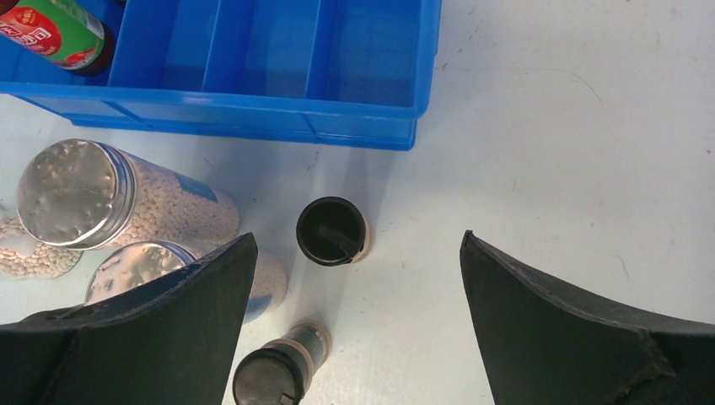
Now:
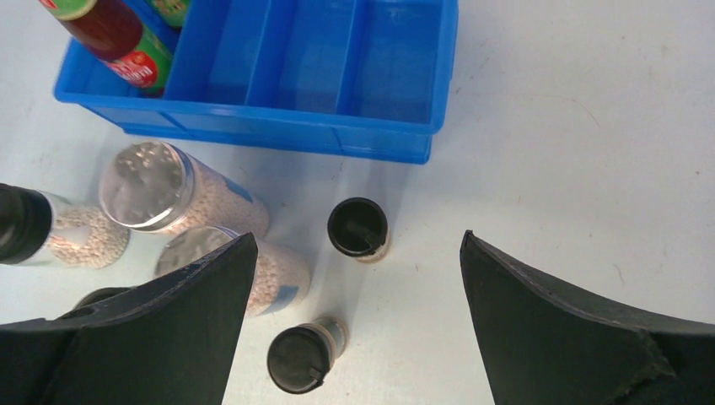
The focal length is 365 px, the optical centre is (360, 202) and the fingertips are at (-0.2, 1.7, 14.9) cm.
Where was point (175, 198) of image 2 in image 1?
[108, 210]
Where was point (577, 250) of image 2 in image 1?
[578, 241]
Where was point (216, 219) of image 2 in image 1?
[168, 226]
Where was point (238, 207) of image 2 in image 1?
[197, 209]
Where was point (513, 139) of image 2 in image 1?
[506, 119]
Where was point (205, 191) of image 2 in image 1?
[152, 195]
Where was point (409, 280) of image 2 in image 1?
[395, 279]
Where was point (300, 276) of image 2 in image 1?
[274, 281]
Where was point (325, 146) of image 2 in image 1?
[298, 134]
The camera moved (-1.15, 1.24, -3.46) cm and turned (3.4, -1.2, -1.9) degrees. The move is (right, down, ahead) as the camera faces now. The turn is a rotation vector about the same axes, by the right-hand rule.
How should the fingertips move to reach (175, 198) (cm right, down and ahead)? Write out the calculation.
In image 1: (108, 210)
Lens distortion: small
Corrected for the turn = (108, 210) rotated by (-3.4, 1.2, 1.9) degrees = (118, 223)
Parallax in x = 118 - 175 = -57 px
Pixels from centre = 118 - 360 = -242 px
Depth = (focal length * move right - pixels from centre * move ahead) / parallax = (365 * (-1.15) - (-242) * (-3.46)) / (-57) = (-419.75 - 837.32) / (-57) = -1257.07 / (-57) = 22.1 cm
Right of the camera = (x - centre x) * depth / focal length = (175 - 360) * 22.1 / 365 = -11.2 cm
Down from the camera = (y - centre y) * depth / focal length = (198 - 202) * 22.1 / 365 = -0.2 cm
From the fingertips = (right, down, depth) - fingertips = (-11.2, -0.2, 22.1) - (-0.2, 1.7, 14.9) = (-11.0, -1.9, 7.2) cm
Between the fingers? no
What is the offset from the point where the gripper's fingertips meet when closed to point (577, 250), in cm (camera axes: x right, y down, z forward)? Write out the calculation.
In image 1: (578, 241)
Lens distortion: small
Corrected for the turn = (578, 241) rotated by (-3.4, 1.2, 1.9) degrees = (589, 271)
Parallax in y = 271 - 250 = 21 px
Pixels from centre = 271 - 202 = 69 px
Depth = (focal length * move down - pixels from centre * move ahead) / parallax = (365 * 1.24 - 69 * (-3.46)) / 21 = (452.6 - (-238.74)) / 21 = 691.34 / 21 = 32.9 cm
Right of the camera: about 19.8 cm
Down from the camera: about 4.3 cm
From the fingertips = (right, down, depth) - fingertips = (19.8, 4.3, 32.9) - (-0.2, 1.7, 14.9) = (20.0, 2.6, 18.0) cm
Between the fingers? no
